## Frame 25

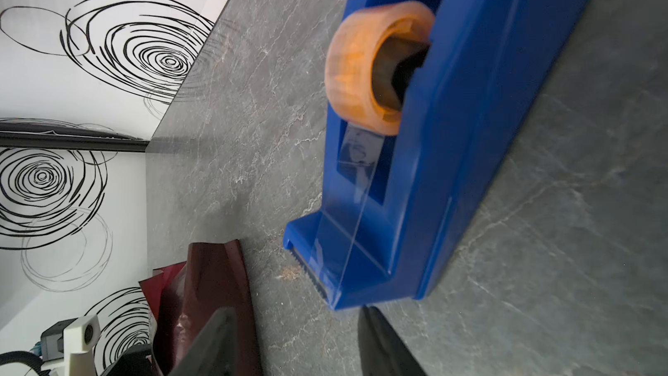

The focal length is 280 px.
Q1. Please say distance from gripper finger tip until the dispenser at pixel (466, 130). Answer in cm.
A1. About 8.5 centimeters.

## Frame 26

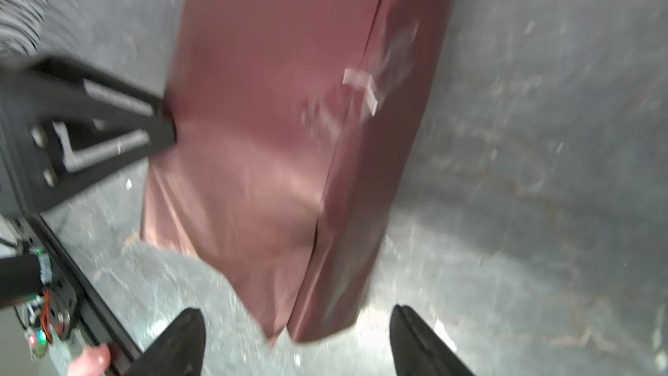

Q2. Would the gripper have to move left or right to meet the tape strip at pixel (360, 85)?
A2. Right.

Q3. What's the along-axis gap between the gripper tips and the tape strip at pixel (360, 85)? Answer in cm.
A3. About 5.0 centimeters.

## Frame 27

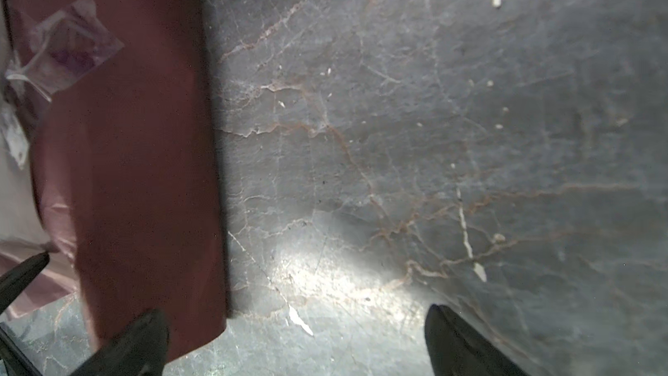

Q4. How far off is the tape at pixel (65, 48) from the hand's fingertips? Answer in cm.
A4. About 12.5 centimeters.

